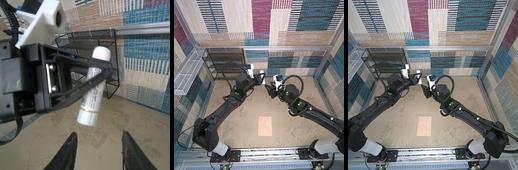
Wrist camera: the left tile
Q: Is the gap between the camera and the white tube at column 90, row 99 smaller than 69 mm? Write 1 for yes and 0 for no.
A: 0
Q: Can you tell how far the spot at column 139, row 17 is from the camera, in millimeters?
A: Somewhere near 350 mm.
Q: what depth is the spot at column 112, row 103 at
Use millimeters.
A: About 578 mm from the camera.
